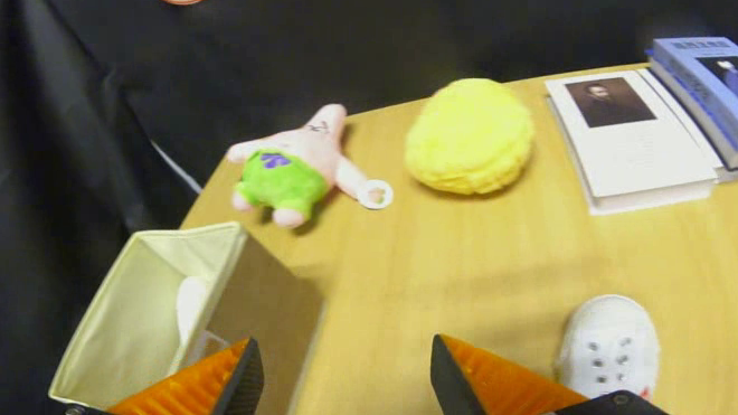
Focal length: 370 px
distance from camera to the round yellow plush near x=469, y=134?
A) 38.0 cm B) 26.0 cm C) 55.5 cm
A
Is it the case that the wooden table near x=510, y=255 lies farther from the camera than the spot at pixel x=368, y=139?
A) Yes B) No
B
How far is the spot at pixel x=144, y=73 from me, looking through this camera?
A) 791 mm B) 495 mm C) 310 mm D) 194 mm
A
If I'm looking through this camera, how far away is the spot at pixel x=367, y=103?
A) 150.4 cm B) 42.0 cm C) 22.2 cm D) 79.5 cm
D
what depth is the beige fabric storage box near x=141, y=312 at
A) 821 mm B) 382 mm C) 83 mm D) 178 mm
B
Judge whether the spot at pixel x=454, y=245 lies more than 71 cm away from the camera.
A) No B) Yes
A
